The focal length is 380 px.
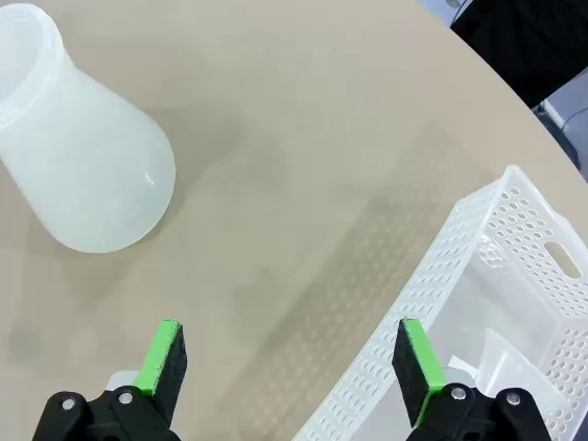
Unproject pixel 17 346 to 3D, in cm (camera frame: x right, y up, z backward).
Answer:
(-20.4, -9.4, -21.7)

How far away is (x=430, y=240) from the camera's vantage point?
0.977ft

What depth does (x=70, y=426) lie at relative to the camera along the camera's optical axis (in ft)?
0.255

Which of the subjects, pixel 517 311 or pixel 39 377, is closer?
pixel 39 377

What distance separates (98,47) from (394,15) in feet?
0.892

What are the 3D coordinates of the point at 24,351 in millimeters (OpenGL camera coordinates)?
(-198, -97, -218)

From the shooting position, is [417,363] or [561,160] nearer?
[417,363]

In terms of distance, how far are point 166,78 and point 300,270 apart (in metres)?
0.178

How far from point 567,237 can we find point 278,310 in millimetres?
237

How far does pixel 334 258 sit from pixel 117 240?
0.504 ft

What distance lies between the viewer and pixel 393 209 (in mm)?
294

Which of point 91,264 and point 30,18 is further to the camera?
point 91,264

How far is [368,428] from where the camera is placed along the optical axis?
0.871 feet

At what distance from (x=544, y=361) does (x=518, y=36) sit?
70.9 cm

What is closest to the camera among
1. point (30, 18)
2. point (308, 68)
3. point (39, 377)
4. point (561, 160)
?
point (30, 18)

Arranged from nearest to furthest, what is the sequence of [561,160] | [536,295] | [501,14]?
[536,295] < [561,160] < [501,14]

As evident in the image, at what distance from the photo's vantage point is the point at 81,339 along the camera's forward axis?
0.756ft

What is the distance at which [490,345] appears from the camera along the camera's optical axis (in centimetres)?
29.9

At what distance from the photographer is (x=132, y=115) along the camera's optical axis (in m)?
0.182

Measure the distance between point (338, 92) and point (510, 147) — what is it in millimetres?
187

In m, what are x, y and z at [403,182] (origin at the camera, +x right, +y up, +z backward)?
(0.089, 0.031, -0.299)

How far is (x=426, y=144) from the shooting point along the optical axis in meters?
0.309

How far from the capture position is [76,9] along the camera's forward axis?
0.846 ft
